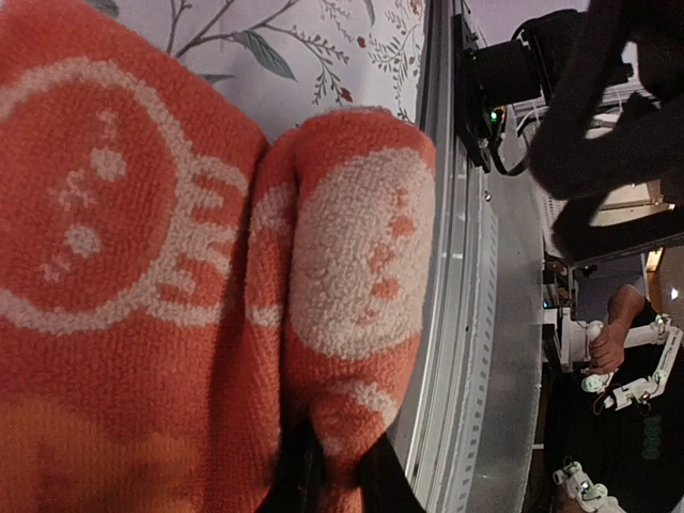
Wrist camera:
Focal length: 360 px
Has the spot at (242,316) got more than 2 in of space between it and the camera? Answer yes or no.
Yes.
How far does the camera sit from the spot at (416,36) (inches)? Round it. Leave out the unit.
9
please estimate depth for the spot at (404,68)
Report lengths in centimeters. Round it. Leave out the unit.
21
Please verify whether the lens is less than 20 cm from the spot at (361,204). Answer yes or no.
Yes.
